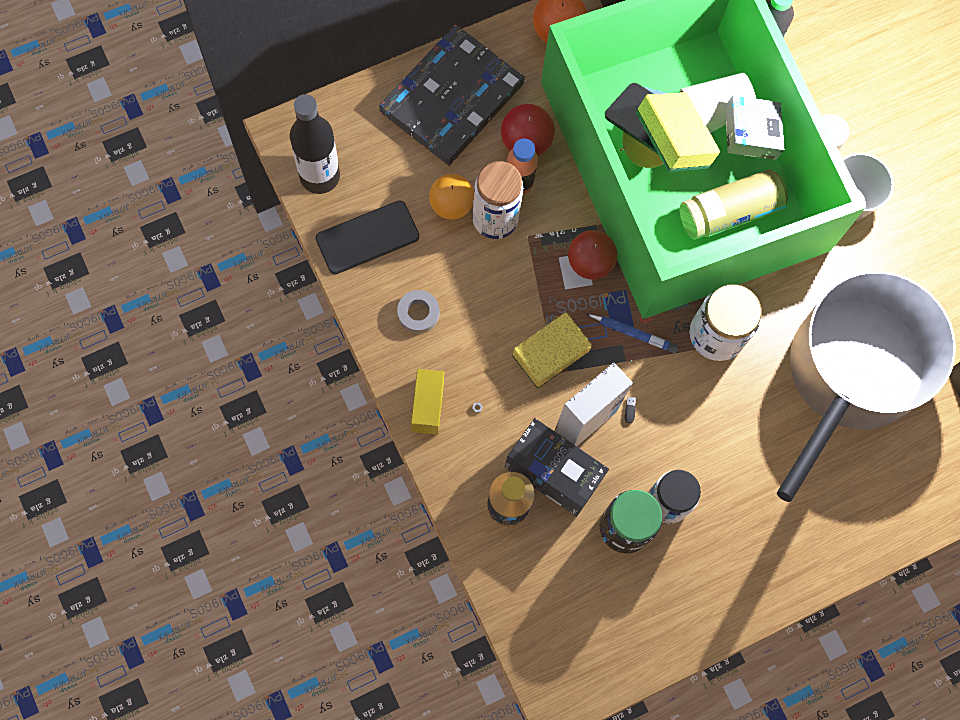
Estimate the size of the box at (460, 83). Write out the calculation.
Actual size ~ 18.1 cm
Edge pixels: (412, 137), (490, 51)
Apparent size = sqrt((490 - 412)**2 + (137 - 51)**2) = 116 px
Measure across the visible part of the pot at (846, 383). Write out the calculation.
Actual size ~ 18.0 cm
Edge pixels: (802, 322), (878, 426)
Apparent size = sqrt((878 - 802)**2 + (426 - 322)**2) = 129 px
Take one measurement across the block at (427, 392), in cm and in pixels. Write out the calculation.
Actual size ~ 8.5 cm
Edge pixels: (424, 432), (430, 370)
Apparent size = sqrt((430 - 424)**2 + (432 - 370)**2) = 62 px
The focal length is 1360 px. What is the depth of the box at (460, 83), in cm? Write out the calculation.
Depth = focal length * actual size / apparent size = 1360 * 18.1 / 116 = 212.2 cm
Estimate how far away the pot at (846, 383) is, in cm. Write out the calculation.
Depth = focal length * actual size / apparent size = 1360 * 18.0 / 129 = 189.8 cm
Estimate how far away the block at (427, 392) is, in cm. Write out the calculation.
Depth = focal length * actual size / apparent size = 1360 * 8.5 / 62 = 186.5 cm
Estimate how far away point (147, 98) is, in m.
2.778
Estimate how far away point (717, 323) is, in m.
1.837
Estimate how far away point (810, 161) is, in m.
1.918
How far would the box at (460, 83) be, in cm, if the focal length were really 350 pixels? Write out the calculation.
Depth = focal length * actual size / apparent size = 350 * 18.1 / 116 = 54.6 cm
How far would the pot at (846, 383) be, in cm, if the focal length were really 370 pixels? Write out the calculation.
Depth = focal length * actual size / apparent size = 370 * 18.0 / 129 = 51.6 cm
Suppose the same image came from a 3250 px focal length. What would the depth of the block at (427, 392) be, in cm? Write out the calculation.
Depth = focal length * actual size / apparent size = 3250 * 8.5 / 62 = 445.6 cm
